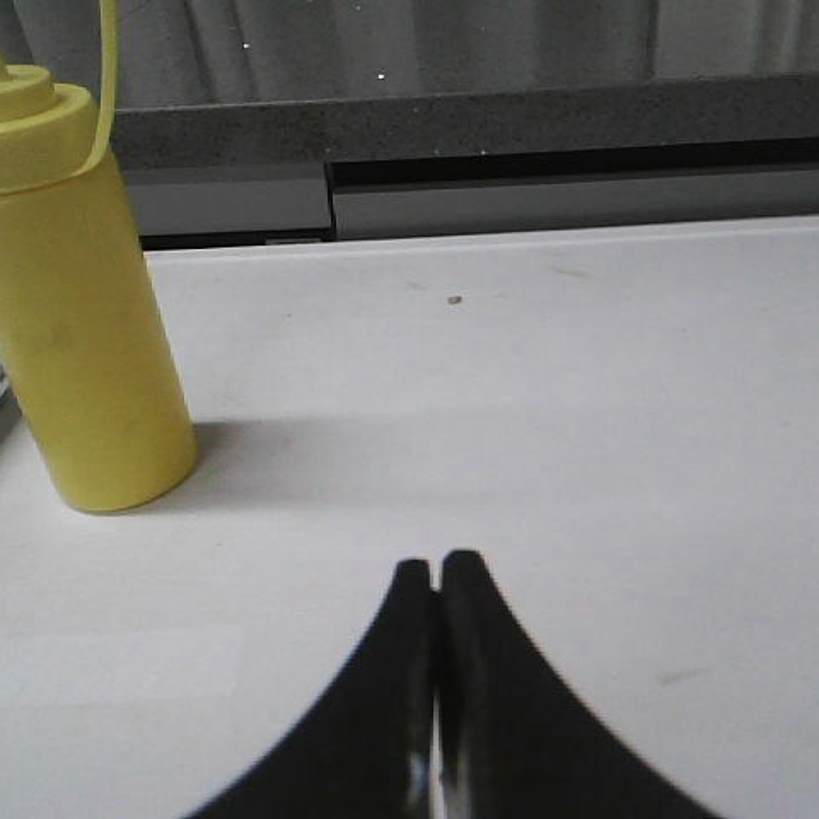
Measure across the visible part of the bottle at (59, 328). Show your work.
True span ≈ 17.5 cm
Edges: (11, 66), (94, 512)
Apparent span = √((94 - 11)² + (512 - 66)²) = 454 px
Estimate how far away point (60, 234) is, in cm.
28.5
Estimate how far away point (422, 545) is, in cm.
33.4
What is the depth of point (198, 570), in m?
0.328
